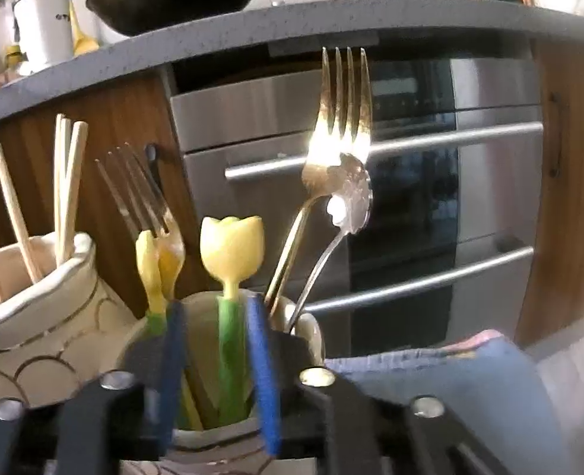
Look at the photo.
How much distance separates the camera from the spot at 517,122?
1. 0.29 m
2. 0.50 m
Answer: 2. 0.50 m
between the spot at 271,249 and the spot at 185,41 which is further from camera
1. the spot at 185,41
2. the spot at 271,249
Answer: 2. the spot at 271,249
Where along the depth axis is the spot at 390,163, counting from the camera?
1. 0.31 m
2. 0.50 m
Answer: 2. 0.50 m
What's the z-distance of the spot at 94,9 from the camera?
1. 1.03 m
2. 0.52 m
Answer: 2. 0.52 m
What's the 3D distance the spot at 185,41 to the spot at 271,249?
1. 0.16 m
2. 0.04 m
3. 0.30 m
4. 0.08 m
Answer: 3. 0.30 m
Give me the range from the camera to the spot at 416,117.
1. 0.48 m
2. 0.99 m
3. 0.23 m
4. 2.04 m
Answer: 1. 0.48 m
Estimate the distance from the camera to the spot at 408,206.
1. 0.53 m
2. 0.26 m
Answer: 1. 0.53 m
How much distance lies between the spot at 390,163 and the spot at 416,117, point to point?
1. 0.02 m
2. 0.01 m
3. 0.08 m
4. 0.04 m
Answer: 3. 0.08 m
